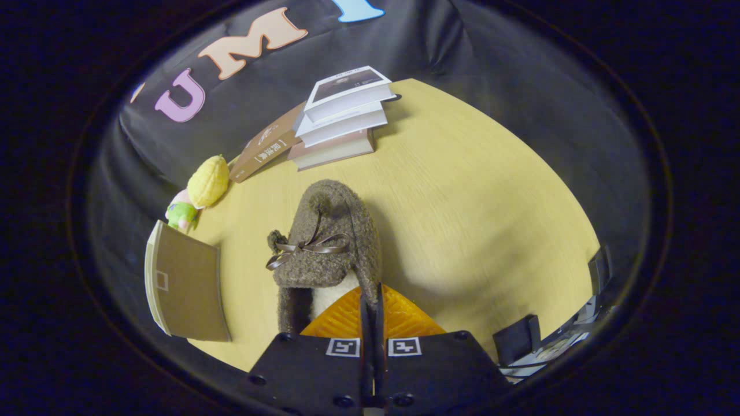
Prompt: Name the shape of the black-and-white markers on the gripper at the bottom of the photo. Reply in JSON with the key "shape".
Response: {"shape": "square"}

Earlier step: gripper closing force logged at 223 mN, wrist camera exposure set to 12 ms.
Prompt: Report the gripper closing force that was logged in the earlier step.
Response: 223 mN

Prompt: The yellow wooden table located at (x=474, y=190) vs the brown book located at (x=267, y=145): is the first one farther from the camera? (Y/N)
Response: N.

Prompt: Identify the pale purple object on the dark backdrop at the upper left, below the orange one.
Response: A decorative letter U

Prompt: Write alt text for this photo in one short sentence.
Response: A wide-angle view of a gripper at a fuzzy brown item with a bow on a wooden table, with books and toys around it.

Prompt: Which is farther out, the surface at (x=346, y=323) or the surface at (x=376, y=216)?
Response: The surface at (x=376, y=216).

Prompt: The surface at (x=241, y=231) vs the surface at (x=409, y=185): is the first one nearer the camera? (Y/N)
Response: N.

